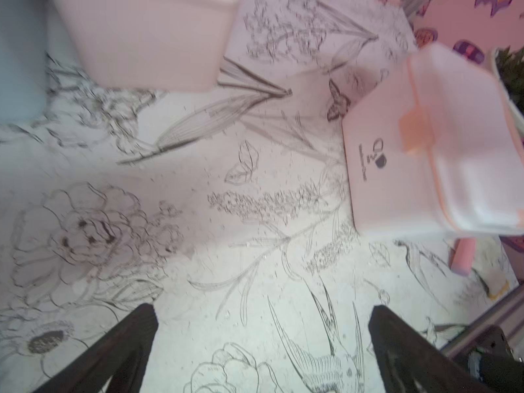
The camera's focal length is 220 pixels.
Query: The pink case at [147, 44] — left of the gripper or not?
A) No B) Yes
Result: B
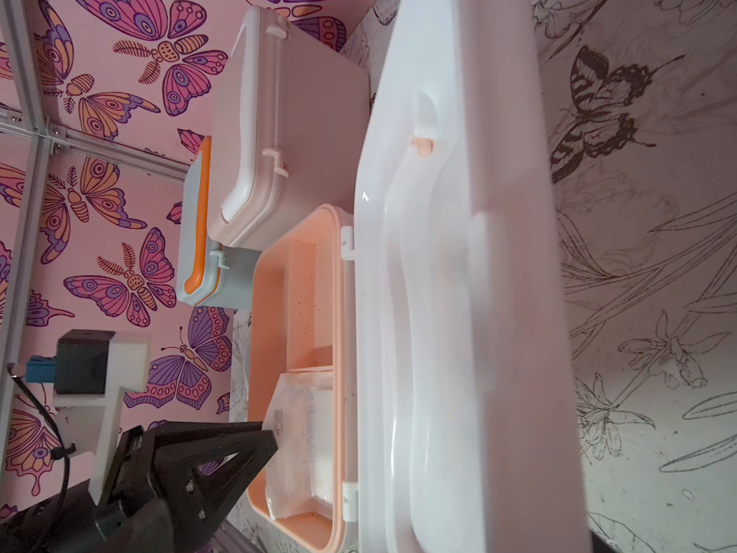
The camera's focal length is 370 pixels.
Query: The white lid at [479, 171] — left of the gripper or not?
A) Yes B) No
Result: B
